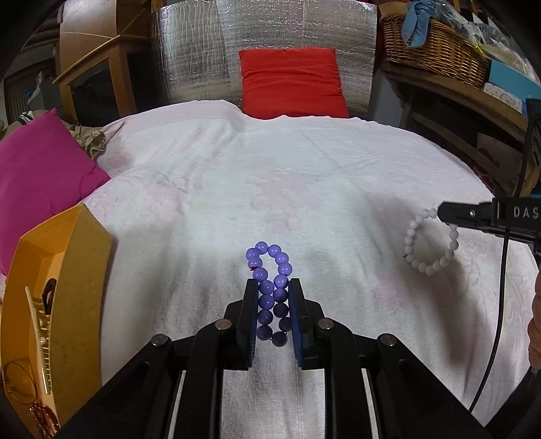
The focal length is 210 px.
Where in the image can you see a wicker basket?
(433, 51)

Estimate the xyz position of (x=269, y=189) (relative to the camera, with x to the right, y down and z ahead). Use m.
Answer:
(0.000, -0.054, 0.261)

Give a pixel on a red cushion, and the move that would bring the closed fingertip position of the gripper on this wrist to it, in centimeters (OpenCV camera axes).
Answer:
[292,83], offset (8.2, -57.5, 48.1)

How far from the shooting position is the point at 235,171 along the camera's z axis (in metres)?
0.305

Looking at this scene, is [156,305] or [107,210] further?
[107,210]

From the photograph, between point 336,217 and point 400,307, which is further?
point 336,217

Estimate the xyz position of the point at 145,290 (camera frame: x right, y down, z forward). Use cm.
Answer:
(-12.1, 5.6, 16.9)

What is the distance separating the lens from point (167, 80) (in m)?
0.679

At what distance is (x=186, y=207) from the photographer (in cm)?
24.9

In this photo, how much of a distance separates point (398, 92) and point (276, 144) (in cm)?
91.0

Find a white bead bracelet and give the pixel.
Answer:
(429, 241)

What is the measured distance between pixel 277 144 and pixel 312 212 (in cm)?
21.8

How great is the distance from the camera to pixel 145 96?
64.6 cm

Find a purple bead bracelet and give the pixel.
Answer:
(271,290)

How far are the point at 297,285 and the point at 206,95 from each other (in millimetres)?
981

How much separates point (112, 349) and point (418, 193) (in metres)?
0.426

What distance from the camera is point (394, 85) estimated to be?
2.340ft

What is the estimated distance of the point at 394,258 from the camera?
0.593 ft

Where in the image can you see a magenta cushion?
[41,172]

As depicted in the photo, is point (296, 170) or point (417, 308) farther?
point (296, 170)

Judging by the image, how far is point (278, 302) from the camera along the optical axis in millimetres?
115

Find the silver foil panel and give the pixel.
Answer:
[203, 51]

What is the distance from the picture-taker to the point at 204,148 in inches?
15.43
